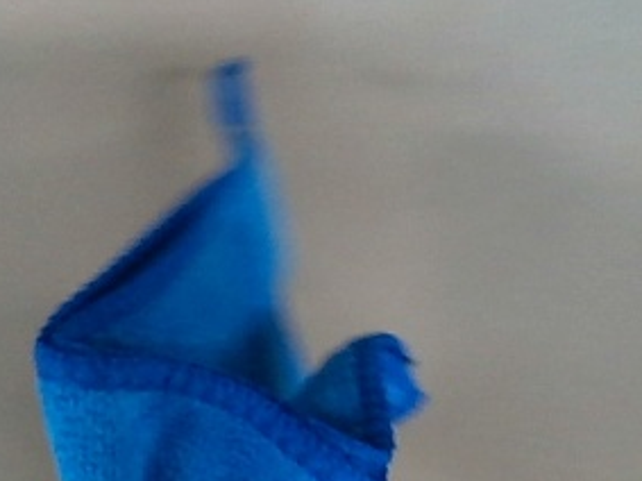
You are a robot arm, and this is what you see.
| pixel (531, 298)–the towel at pixel (218, 466) distance | 22 cm |
| camera-to-towel at pixel (218, 466) distance | 14 cm |
| depth reading for pixel (531, 298) | 34 cm |
| depth of pixel (62, 318) | 15 cm |
| true distance pixel (429, 432) to pixel (110, 309) | 23 cm |
| sensor-to-pixel (60, 132) distance | 34 cm |
| camera depth of pixel (502, 166) | 33 cm |
